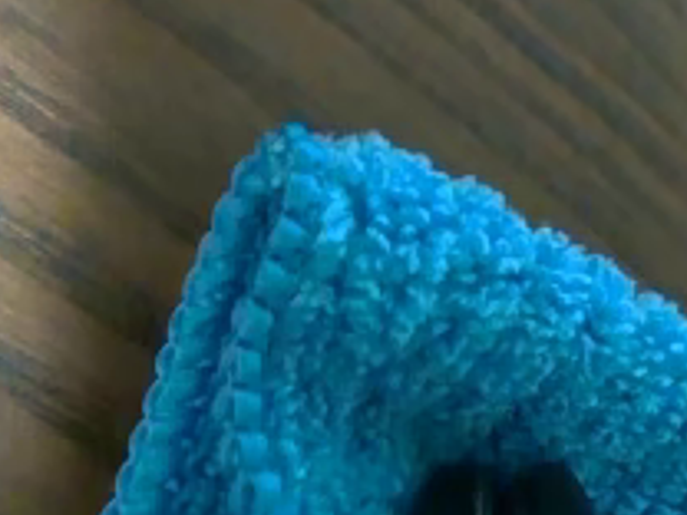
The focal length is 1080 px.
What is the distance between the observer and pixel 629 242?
11.1 centimetres

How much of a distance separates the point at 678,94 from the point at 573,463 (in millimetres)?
42

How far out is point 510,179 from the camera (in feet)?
0.34

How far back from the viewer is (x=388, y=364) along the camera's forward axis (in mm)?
92

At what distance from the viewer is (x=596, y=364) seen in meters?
0.10

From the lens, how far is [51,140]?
8.8 cm

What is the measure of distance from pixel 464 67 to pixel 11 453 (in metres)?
0.05

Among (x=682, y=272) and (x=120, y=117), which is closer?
(x=120, y=117)

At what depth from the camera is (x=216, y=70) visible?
3.66 inches

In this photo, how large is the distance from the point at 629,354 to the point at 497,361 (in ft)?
0.04

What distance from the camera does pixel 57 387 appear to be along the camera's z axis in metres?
0.09

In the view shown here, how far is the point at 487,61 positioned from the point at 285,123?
22mm

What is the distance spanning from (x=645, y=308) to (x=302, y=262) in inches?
1.37

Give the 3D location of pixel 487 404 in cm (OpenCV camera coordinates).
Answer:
(1.3, 1.3, 9.6)

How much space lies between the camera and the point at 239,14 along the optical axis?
93mm

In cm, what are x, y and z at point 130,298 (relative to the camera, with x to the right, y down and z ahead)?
(-1.7, 0.3, 9.1)

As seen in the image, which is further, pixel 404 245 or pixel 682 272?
pixel 682 272

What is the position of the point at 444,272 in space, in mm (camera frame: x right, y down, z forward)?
(9, 1, 91)

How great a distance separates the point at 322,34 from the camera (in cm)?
9.6

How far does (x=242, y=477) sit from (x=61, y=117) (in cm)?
3.2
